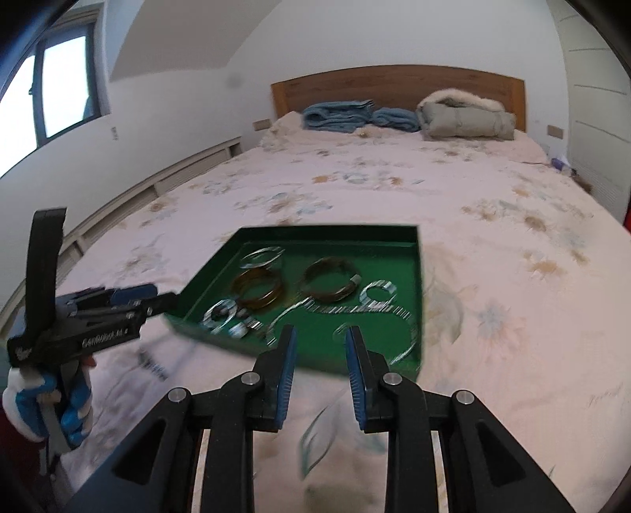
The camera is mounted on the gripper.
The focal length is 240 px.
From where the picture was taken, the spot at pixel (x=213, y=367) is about 22.6 centimetres away.
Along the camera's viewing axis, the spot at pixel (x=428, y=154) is 78.9 centimetres out.
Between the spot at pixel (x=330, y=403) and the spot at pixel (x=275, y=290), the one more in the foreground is the spot at pixel (x=330, y=403).
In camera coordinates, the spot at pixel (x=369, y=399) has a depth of 7.1 centimetres.
